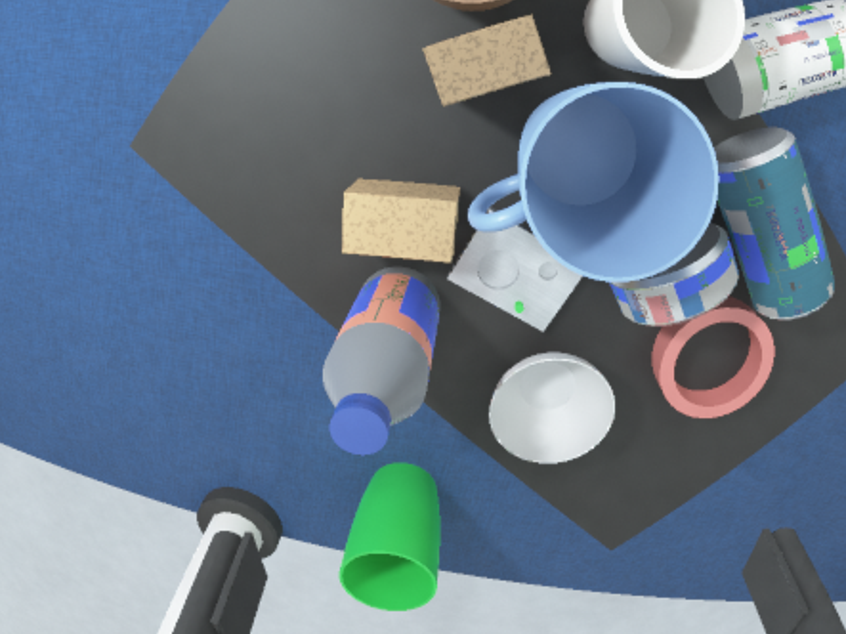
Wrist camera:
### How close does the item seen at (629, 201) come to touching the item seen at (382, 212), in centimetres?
1.0 cm

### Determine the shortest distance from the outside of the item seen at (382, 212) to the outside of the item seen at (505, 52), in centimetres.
6.0 cm

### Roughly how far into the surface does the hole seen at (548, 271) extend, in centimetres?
0.5 cm

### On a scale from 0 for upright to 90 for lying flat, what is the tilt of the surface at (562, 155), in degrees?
90°

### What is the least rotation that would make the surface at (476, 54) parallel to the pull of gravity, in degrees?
90°

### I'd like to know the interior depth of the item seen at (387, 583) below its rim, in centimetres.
11.0 cm

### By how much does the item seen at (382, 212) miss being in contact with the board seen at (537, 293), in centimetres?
0.8 cm

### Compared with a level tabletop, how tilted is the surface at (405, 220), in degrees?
0°

